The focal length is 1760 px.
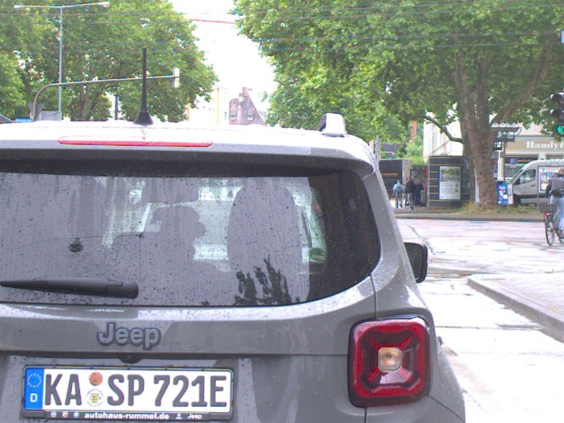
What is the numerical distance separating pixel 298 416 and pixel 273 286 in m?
0.33

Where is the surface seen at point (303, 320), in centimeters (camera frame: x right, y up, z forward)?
(5, -27, 442)

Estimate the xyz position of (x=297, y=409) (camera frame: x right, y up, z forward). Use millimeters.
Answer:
(40, -486, 4354)

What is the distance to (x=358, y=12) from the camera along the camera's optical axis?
236 feet

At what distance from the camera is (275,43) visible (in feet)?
252

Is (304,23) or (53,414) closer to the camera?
(53,414)

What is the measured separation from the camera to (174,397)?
438cm

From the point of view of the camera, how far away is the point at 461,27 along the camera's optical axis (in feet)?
233

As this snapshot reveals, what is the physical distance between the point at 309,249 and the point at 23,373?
771 millimetres

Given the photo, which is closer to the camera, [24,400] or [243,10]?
[24,400]

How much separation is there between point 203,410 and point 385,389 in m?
0.48

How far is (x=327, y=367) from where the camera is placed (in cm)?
438

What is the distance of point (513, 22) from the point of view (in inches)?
2793

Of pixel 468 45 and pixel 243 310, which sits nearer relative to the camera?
pixel 243 310

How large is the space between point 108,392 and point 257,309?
1.36ft

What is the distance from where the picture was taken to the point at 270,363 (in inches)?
172

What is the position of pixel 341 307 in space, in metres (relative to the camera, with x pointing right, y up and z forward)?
(0.15, -0.24, 4.42)

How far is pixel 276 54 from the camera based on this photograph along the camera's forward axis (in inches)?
2945

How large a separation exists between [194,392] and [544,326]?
49.8ft

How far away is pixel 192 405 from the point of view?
4.44m

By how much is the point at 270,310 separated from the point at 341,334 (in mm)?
193
